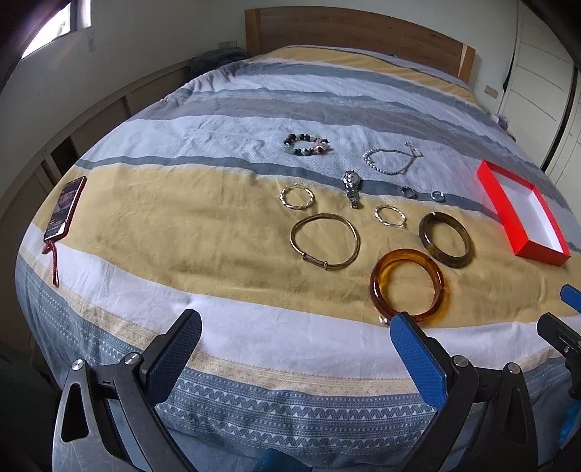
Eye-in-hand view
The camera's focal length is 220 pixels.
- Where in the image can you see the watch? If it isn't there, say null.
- column 351, row 188
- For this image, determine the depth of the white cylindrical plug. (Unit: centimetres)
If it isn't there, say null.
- null
